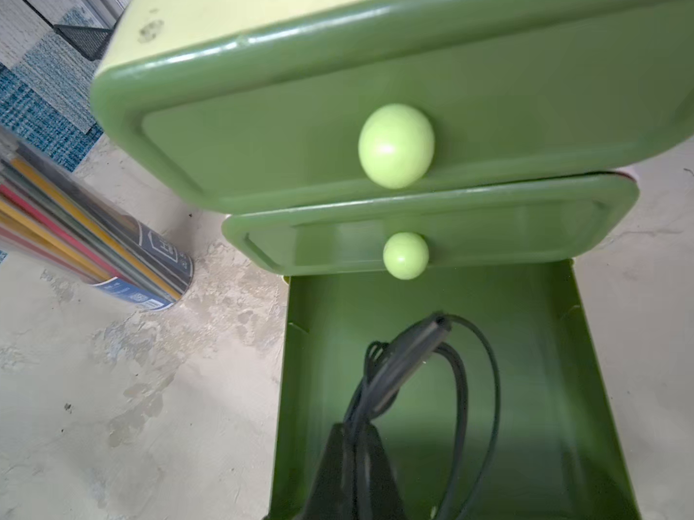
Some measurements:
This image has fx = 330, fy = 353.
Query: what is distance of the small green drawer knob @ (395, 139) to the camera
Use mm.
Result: Around 101 millimetres
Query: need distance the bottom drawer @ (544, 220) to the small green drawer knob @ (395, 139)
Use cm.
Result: Around 10.0 centimetres
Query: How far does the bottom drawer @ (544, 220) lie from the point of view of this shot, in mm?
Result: Around 158 millimetres
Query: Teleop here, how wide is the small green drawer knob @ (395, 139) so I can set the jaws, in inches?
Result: Around 0.9 inches
